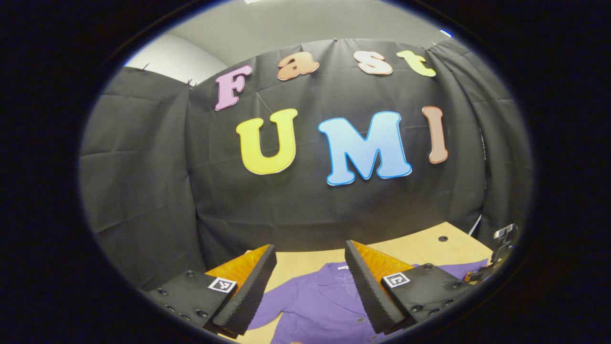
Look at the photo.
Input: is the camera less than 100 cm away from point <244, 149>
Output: yes
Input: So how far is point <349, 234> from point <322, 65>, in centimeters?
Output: Around 109.3 cm.
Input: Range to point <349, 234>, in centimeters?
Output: Estimated at 69.4 cm.
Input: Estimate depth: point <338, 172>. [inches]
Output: Depth: 27.2 in.
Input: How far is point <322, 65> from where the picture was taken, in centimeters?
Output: Its depth is about 69.1 cm.
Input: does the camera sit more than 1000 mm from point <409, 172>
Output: no
